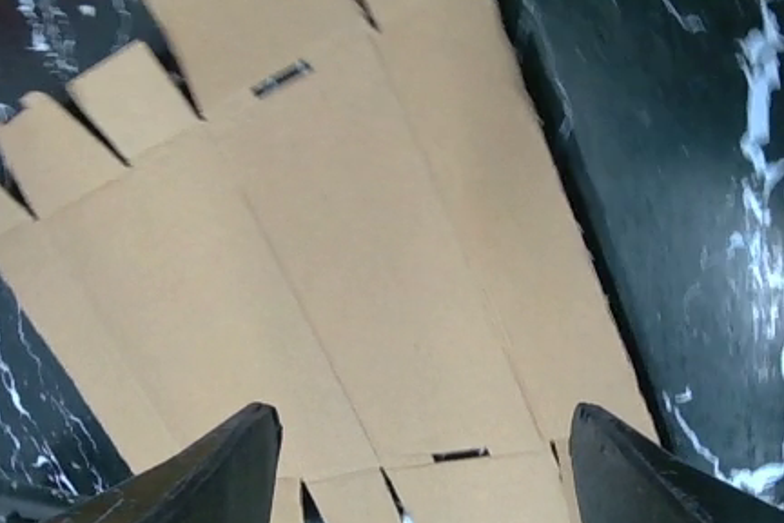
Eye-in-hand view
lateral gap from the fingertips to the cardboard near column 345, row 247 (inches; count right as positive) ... -1.4
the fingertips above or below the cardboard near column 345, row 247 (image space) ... below
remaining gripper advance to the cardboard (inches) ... 5.4
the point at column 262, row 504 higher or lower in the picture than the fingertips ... lower
